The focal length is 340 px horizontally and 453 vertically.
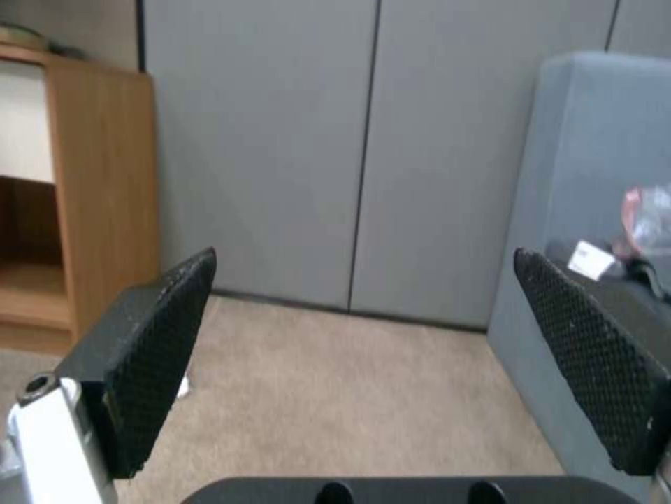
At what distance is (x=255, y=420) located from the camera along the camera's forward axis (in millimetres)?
600

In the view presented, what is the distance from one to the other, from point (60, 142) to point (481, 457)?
840 millimetres

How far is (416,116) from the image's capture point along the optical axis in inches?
32.57

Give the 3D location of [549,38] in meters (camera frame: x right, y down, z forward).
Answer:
(0.487, -0.366, 0.762)

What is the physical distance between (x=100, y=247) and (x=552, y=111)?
992mm

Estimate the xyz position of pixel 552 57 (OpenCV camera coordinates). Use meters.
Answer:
(0.502, -0.338, 0.773)

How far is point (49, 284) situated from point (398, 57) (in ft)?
2.865

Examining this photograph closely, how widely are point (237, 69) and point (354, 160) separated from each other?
328 millimetres

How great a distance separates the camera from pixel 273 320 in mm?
888

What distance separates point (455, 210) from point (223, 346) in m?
0.626

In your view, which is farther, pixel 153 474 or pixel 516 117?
pixel 516 117

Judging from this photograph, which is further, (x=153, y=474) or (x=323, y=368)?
(x=323, y=368)

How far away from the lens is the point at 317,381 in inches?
27.91

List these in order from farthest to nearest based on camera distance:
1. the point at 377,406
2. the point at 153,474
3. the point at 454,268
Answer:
the point at 454,268 > the point at 377,406 > the point at 153,474

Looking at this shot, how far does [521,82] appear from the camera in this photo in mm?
790

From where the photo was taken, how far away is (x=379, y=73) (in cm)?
80.7

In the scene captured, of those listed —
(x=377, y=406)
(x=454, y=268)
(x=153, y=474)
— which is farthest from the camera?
(x=454, y=268)

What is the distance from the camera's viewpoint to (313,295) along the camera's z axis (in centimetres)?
97.1

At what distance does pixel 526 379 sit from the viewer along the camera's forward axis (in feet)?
2.348

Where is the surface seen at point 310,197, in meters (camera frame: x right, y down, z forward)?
(-0.065, -0.109, 0.897)

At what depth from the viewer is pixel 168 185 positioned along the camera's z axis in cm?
91.0

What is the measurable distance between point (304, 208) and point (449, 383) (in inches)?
18.90

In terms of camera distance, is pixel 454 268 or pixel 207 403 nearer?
pixel 207 403
